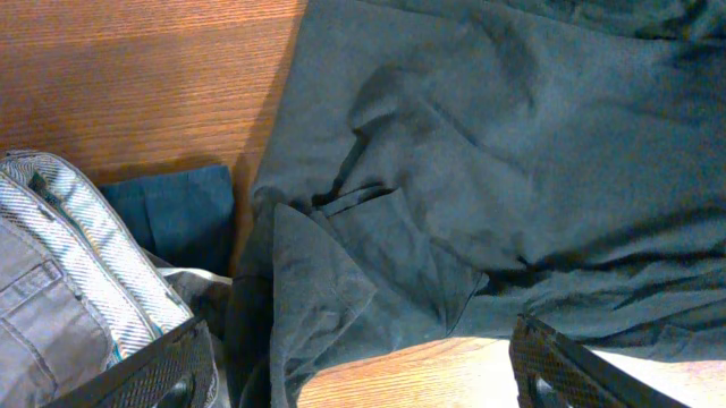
**Question:** Calculate the gripper-frame translation, excluding approach, that aligns the gripper with the grey garment at <57, 345>. [mm] Positive means right and down.
**Answer:** (-160, +78)

**Question:** hmm, the dark cloth at <490, 186>... left of my hand or right?
**Answer:** right

**Question:** Give me the range from the camera to the grey garment at <57, 345>. [mm]
**Answer:** 191

**Question:** What's the approach distance from the fingertips to the dark cloth at <490, 186>, in mm?
**Answer:** 189

